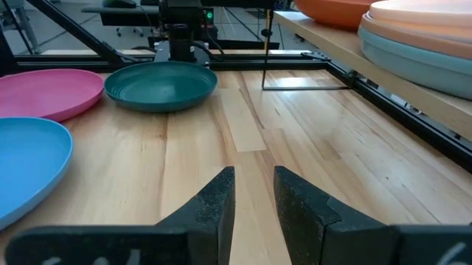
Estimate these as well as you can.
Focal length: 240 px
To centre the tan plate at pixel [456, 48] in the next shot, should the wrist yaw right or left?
right
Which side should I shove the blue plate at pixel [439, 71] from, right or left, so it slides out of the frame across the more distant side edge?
right
